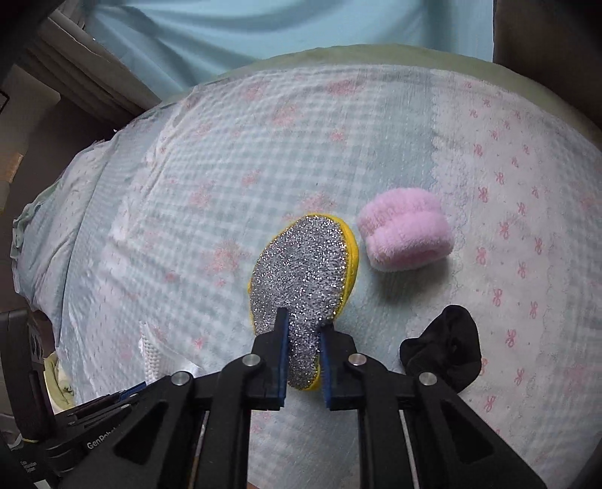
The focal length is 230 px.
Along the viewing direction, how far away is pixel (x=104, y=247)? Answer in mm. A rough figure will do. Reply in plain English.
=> About 392 millimetres from the camera.
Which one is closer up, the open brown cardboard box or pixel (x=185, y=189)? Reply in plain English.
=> There isn't an open brown cardboard box in this view.
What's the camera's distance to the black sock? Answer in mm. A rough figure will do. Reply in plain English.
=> About 125 millimetres.
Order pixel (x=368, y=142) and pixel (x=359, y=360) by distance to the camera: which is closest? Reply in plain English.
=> It's pixel (x=359, y=360).
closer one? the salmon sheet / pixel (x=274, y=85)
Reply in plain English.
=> I don't see the salmon sheet anywhere in the frame.
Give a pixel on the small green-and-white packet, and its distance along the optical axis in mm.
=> There isn't a small green-and-white packet in this view.
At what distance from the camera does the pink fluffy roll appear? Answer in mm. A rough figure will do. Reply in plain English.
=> Estimated at 136 millimetres.
